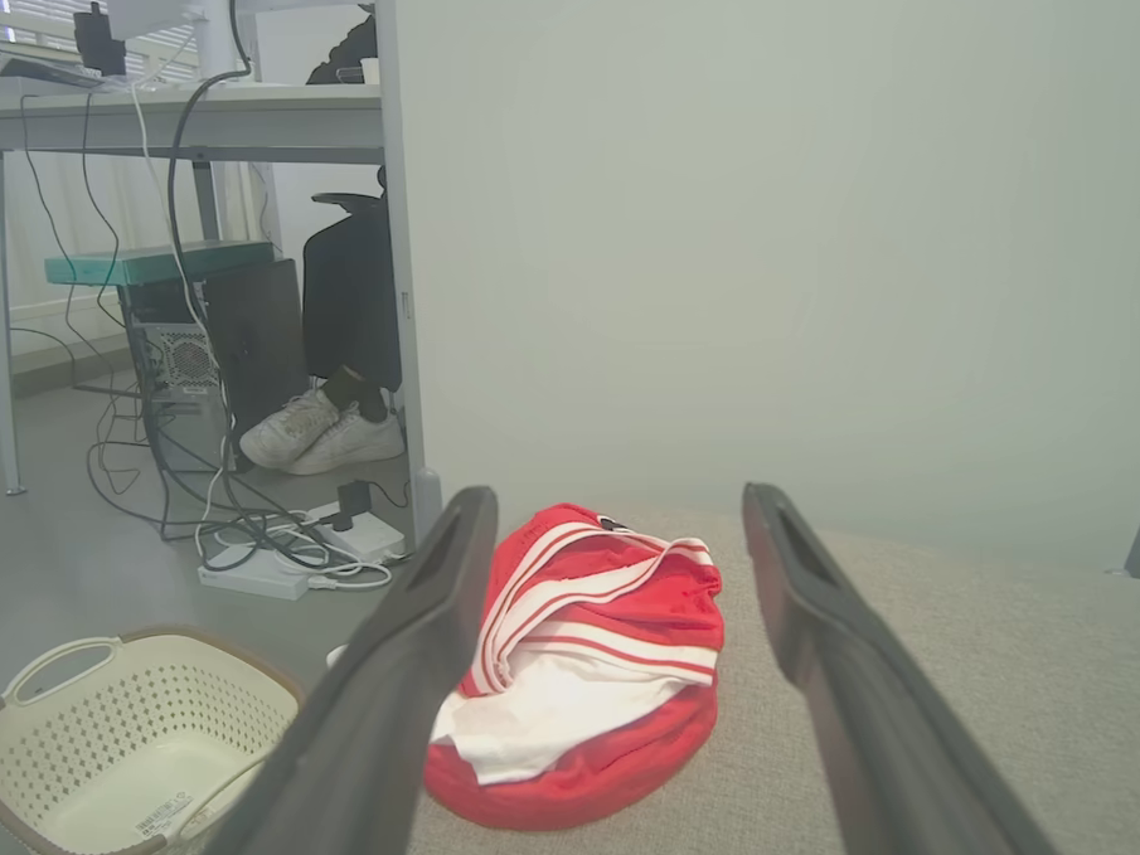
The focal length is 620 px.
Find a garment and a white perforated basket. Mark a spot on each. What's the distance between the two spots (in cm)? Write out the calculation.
Garment: pixel (582, 707), depth ≈ 30.2 cm
White perforated basket: pixel (106, 761), depth ≈ 68.6 cm
Gap across the image ≈ 62.3 cm
Depth gap = 68.6 − 30.2 = 38.4 cm
Total distance = √(gap across the image² + depth gap²) = √(62.3² + 38.4²) = 73.2 cm
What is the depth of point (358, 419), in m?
1.59
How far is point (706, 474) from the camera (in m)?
0.85
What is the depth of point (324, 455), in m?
1.53
